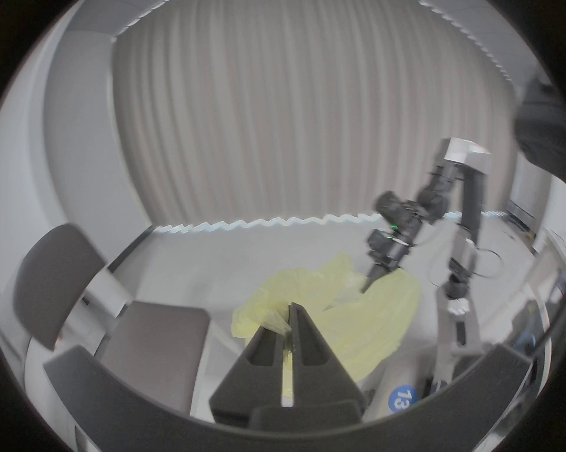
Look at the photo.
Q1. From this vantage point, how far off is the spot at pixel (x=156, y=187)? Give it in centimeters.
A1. 137.1 centimeters

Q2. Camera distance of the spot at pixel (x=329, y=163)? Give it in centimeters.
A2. 126.4 centimeters

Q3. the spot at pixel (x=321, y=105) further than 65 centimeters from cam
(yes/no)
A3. Yes

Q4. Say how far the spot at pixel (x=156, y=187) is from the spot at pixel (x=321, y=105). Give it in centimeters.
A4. 184.7 centimeters

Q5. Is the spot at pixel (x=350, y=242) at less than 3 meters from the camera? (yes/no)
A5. Yes

